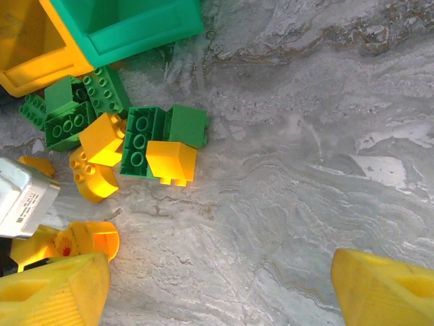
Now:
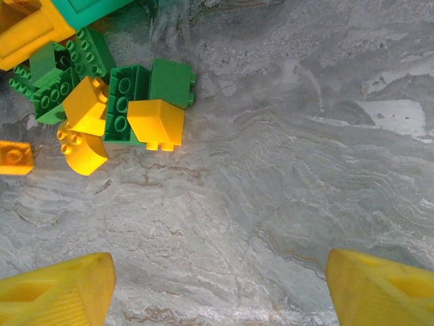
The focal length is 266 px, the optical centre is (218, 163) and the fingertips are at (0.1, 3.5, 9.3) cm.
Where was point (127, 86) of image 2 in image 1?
[145, 125]
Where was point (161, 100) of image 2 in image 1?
[180, 143]
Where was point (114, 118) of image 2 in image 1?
[130, 153]
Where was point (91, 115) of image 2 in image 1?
[108, 149]
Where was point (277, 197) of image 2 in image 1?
[282, 233]
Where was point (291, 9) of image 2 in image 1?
[295, 71]
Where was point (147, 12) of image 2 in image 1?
[162, 56]
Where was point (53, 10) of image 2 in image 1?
[76, 50]
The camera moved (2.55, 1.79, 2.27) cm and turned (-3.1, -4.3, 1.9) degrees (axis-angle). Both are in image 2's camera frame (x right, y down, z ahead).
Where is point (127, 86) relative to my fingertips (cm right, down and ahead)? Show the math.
In image 1: (145, 125)
Lens distortion: small
Without the rotation = (145, 125) rotated by (3.1, 4.3, -1.9) degrees = (164, 113)
Shift in x = 164 - 127 = 37 px
Pixels from centre = 164 - 218 = -54 px
Depth = (focal length * move right - pixels from centre * move ahead) / shift = (266 * 2.55 - (-54) * 2.27) / 37 = (678.3 - (-122.58)) / 37 = 800.88 / 37 = 21.6 cm
Right of the camera = (x - centre x) * depth / focal length = (127 - 218) * 21.6 / 266 = -7.4 cm
Down from the camera = (y - centre y) * depth / focal length = (86 - 163) * 21.6 / 266 = -6.3 cm
From the fingertips = (right, down, depth) - fingertips = (-7.4, -6.3, 21.6) - (0.1, 3.5, 9.3) = (-7.5, -9.8, 12.3) cm
Between the fingers? no
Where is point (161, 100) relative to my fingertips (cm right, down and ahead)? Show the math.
In image 1: (180, 143)
Lens distortion: small
Without the rotation = (180, 143) rotated by (3.1, 4.3, -1.9) degrees = (199, 130)
Shift in x = 199 - 161 = 38 px
Pixels from centre = 199 - 218 = -19 px
Depth = (focal length * move right - pixels from centre * move ahead) / shift = (266 * 2.55 - (-19) * 2.27) / 38 = (678.3 - (-43.13)) / 38 = 721.43 / 38 = 19.0 cm
Right of the camera = (x - centre x) * depth / focal length = (161 - 218) * 19.0 / 266 = -4.1 cm
Down from the camera = (y - centre y) * depth / focal length = (100 - 163) * 19.0 / 266 = -4.5 cm
From the fingertips = (right, down, depth) - fingertips = (-4.1, -4.5, 19.0) - (0.1, 3.5, 9.3) = (-4.2, -8.0, 9.7) cm
Between the fingers? no
